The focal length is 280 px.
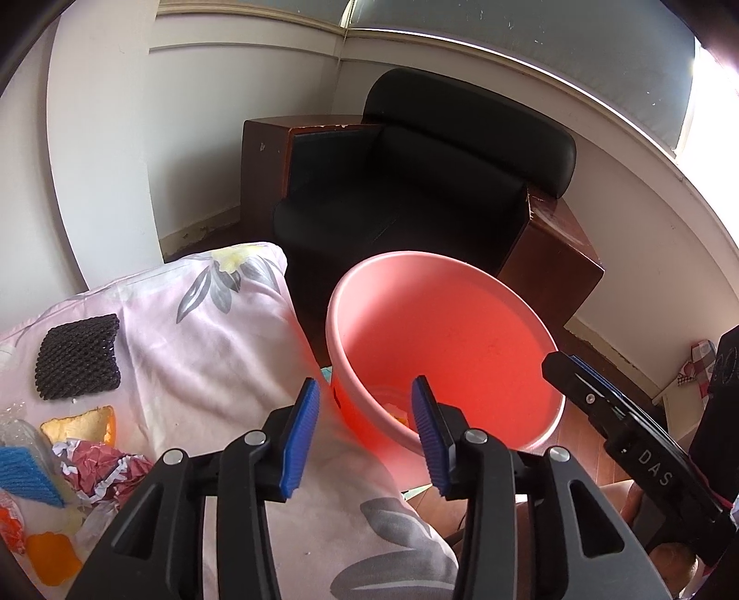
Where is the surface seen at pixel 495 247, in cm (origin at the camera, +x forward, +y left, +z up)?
(73.6, -36.4, 18.7)

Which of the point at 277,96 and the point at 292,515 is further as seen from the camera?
the point at 277,96

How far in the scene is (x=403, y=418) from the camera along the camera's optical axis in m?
0.36

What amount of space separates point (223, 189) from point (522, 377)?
49.34 inches

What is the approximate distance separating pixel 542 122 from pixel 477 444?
1.11m

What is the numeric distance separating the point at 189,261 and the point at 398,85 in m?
1.04

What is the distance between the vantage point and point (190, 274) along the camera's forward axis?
232 mm

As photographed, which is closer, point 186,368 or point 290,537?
point 290,537

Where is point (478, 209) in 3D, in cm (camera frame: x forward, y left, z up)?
(83.8, -36.5, 34.0)

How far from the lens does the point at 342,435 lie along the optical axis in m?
0.17

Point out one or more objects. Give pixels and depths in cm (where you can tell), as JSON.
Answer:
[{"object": "blue foam net", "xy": [26, 474]}, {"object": "crumpled red-and-white paper", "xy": [98, 467]}, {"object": "black foam net sleeve", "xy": [76, 357]}, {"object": "pale pink flowered pillow", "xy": [208, 331], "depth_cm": 21.0}, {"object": "round pink plastic basin", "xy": [444, 324], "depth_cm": 34.3}]

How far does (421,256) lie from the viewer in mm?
298

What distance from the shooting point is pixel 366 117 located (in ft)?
3.00

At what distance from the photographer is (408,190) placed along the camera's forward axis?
895 mm

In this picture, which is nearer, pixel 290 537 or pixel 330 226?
pixel 290 537

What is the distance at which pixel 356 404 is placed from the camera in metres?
0.17

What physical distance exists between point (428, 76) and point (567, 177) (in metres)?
0.64

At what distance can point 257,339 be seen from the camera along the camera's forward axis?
21.5 centimetres
